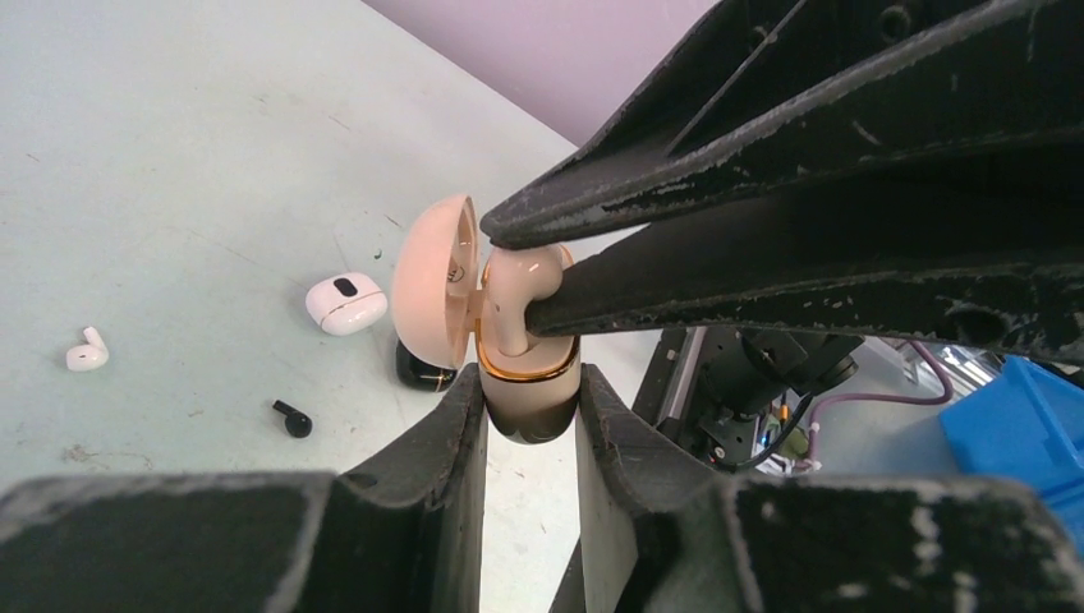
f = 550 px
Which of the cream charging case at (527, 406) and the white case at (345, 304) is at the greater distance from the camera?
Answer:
the white case
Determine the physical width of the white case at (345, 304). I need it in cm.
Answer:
approximately 5.3 cm
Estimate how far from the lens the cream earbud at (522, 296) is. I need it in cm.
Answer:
approximately 10.8 cm
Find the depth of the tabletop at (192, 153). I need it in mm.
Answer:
approximately 446 mm
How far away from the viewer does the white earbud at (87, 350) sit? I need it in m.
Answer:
approximately 0.311 m
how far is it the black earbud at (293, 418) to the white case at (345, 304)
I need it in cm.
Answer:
approximately 8.8 cm
